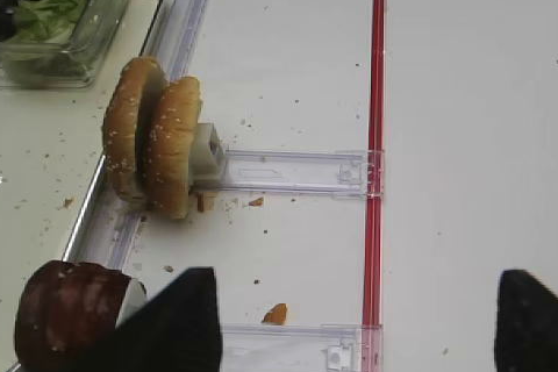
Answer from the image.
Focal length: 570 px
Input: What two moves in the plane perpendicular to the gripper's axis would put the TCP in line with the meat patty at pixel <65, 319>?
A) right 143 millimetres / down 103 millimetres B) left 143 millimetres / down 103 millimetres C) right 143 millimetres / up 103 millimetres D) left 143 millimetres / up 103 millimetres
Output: B
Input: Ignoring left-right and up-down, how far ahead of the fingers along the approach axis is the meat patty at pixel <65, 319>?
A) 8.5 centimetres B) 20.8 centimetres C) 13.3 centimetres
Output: C
